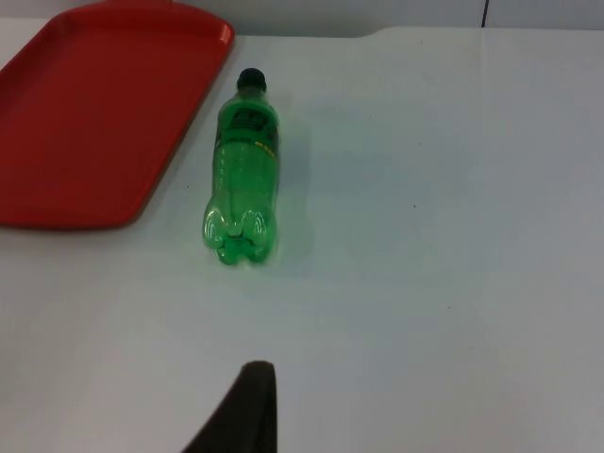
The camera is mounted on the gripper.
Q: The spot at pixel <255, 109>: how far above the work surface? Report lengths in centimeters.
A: 5.8 centimeters
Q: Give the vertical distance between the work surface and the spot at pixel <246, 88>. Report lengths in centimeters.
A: 4.1 centimeters
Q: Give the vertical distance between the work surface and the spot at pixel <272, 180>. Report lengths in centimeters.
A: 3.5 centimeters
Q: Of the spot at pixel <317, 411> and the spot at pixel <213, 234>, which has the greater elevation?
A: the spot at pixel <213, 234>
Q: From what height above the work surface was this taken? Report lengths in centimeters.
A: 38.7 centimeters
